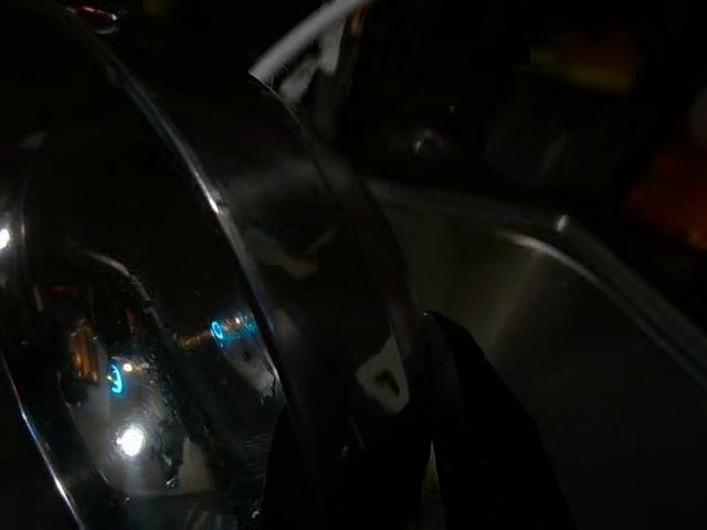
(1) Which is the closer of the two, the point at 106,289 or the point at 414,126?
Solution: the point at 106,289
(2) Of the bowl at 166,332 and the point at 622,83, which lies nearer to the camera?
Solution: the bowl at 166,332
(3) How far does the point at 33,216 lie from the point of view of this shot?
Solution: 6.2 inches
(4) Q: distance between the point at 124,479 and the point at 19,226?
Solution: 4.0 inches
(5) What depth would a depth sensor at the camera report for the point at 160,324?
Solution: 6.4 inches
